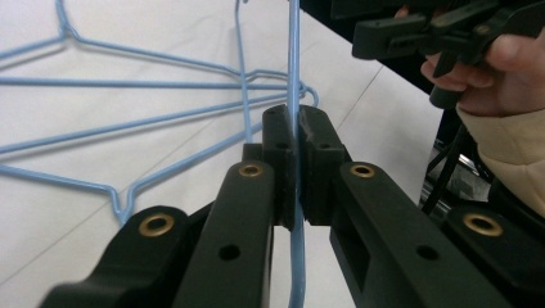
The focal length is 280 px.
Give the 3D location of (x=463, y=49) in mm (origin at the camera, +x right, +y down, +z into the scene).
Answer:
(113, -62, 163)

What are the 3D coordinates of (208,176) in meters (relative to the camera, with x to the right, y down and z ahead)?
(-0.049, 0.017, 0.215)

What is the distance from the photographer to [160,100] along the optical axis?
0.780ft

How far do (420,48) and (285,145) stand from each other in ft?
0.447

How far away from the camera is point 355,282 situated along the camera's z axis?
0.070m

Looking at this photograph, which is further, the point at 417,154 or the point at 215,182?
the point at 417,154

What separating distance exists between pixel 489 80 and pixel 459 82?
0.020m

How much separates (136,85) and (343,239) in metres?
0.223

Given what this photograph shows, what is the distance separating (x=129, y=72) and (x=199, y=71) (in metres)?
0.064

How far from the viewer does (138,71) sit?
248mm

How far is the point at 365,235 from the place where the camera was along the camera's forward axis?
6.3cm

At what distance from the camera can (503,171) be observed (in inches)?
10.20

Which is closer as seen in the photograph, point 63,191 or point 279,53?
point 63,191

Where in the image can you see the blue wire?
[294, 77]

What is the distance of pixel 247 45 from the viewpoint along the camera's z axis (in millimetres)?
324

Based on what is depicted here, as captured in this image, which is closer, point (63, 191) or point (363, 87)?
point (63, 191)

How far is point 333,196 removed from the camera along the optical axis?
0.087m

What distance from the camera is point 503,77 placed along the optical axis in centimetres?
21.2
